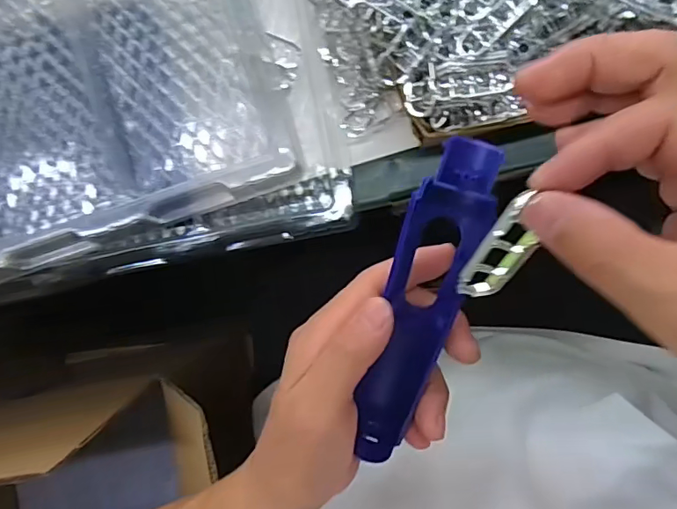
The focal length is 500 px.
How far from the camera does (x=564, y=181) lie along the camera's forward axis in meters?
0.18

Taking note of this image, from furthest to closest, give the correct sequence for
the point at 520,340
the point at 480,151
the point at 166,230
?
the point at 520,340
the point at 166,230
the point at 480,151

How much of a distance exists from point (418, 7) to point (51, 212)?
28.7 cm

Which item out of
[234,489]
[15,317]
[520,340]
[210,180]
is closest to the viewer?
[234,489]

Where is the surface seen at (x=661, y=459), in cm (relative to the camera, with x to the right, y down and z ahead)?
(19.8, 12.5, 30.9)

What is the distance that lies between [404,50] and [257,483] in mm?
281

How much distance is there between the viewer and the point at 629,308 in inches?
6.86

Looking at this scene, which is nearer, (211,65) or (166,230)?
(211,65)

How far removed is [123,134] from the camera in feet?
1.14

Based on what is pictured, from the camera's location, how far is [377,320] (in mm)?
240

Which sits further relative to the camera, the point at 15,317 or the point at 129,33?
the point at 15,317

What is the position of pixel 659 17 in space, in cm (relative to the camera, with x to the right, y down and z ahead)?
(19.8, -14.6, 31.1)

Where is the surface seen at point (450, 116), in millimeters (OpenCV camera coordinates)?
(77, -95, 348)

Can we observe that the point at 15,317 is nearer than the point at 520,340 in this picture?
No

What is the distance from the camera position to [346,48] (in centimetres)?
36.6

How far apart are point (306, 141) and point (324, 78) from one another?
0.05 m

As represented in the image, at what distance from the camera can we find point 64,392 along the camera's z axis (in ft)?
2.77

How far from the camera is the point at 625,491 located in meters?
0.29

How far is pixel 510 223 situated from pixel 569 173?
27mm

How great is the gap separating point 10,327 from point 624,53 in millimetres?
882

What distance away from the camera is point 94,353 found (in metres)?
0.88

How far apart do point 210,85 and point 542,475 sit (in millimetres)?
326

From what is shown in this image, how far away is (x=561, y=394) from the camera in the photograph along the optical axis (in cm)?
36.9
